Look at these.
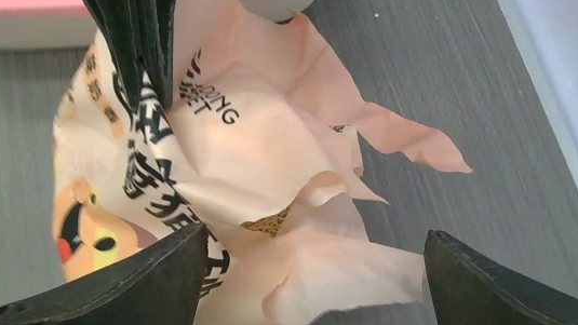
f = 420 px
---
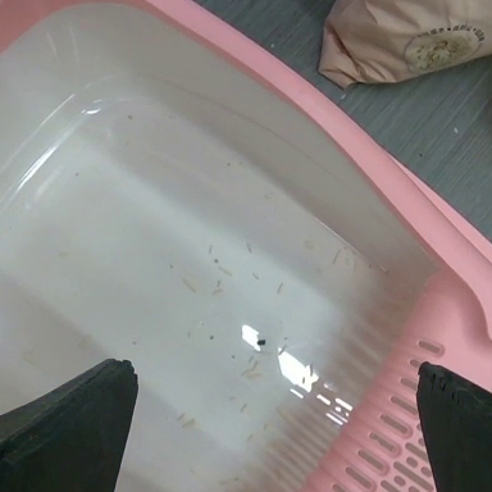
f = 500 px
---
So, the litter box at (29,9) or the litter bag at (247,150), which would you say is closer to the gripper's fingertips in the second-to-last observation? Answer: litter bag
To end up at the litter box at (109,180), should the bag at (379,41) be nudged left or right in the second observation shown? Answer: left
